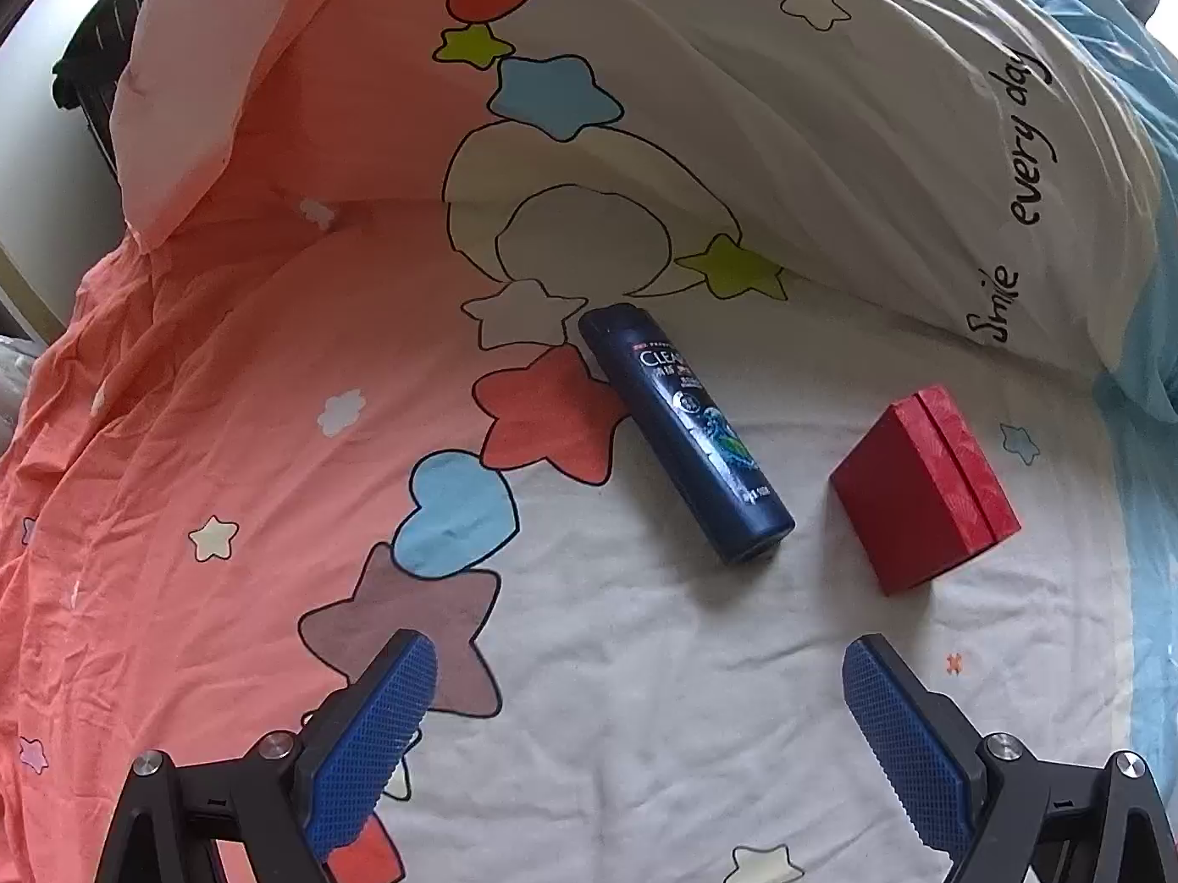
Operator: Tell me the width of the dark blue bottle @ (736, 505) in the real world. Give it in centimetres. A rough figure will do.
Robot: 3 cm
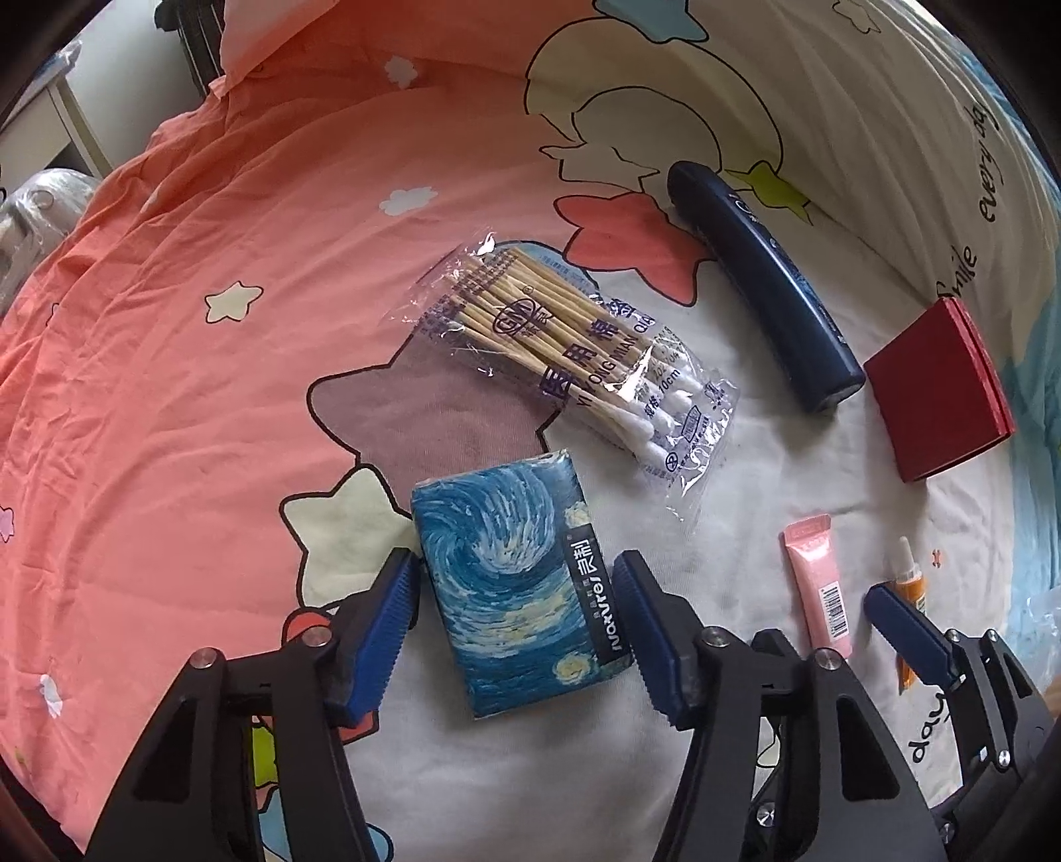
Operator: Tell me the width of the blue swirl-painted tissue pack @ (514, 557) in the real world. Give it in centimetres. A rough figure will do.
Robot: 4 cm
